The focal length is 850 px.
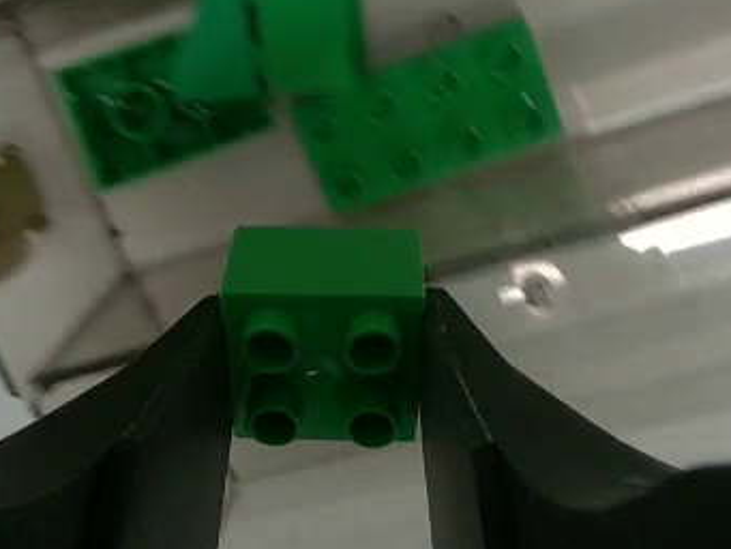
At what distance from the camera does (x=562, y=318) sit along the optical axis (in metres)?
0.24

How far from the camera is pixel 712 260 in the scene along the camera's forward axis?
0.23 m

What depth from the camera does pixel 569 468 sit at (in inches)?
2.94

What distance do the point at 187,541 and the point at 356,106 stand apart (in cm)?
13.0

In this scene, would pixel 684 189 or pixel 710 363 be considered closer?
pixel 684 189

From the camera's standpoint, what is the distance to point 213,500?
0.12 m

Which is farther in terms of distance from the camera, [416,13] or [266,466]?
[266,466]

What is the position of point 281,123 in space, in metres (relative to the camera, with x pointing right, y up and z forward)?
(-0.022, 0.041, 0.225)

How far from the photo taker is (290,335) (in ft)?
0.43

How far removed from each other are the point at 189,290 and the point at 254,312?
0.12 m

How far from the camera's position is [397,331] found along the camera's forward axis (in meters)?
0.13

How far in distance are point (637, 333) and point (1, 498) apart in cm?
20.5

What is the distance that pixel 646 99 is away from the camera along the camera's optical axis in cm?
21.5

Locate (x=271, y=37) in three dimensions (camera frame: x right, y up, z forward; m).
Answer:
(-0.021, 0.052, 0.184)

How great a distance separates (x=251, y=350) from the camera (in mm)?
136

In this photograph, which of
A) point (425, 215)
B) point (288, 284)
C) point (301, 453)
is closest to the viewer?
point (288, 284)

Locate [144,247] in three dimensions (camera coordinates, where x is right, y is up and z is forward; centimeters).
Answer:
(-6.4, 0.8, 24.5)

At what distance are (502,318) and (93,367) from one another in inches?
4.43

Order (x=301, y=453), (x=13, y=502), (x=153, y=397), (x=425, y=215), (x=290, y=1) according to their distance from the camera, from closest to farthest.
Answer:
(x=13, y=502), (x=153, y=397), (x=290, y=1), (x=425, y=215), (x=301, y=453)

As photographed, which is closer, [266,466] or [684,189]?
[684,189]

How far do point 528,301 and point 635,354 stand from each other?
35 millimetres

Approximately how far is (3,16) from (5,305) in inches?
3.12

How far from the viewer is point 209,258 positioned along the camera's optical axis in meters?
0.24
